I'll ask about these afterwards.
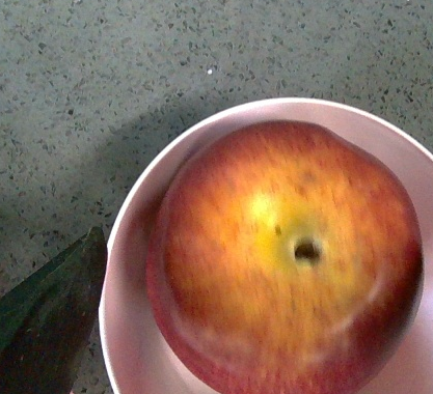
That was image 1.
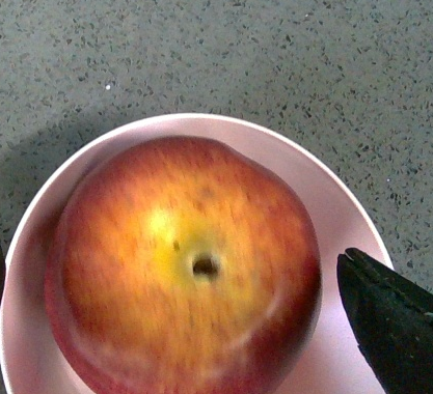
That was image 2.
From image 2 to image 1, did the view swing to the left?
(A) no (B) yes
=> B
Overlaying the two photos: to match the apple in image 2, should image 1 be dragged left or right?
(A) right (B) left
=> B
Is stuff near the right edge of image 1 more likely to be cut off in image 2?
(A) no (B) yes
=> A
